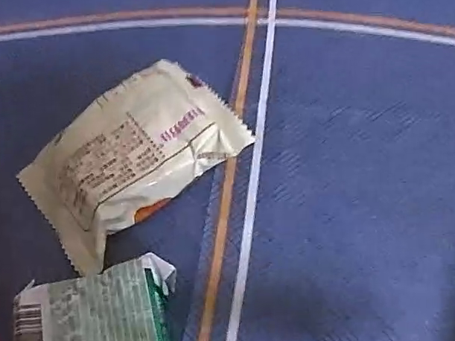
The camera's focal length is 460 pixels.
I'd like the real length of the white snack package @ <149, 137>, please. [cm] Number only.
8.5
